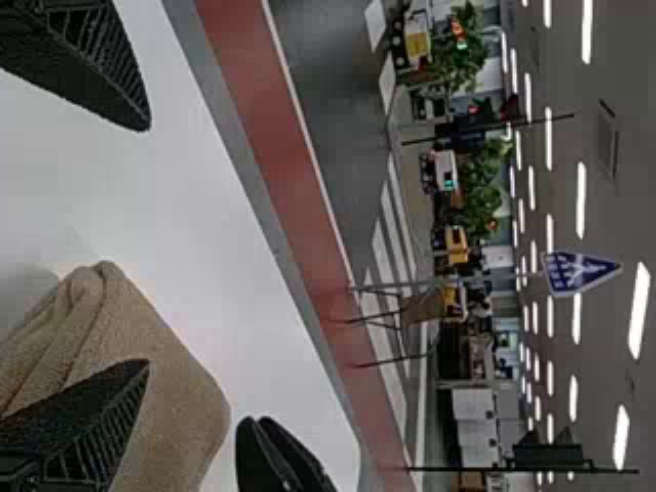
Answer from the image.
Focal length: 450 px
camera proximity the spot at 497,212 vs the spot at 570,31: The spot at 570,31
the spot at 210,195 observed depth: 0.46 meters
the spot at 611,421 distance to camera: 5.67 meters
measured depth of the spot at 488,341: 8.11 meters
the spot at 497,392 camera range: 8.31 meters
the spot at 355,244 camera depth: 4.15 meters
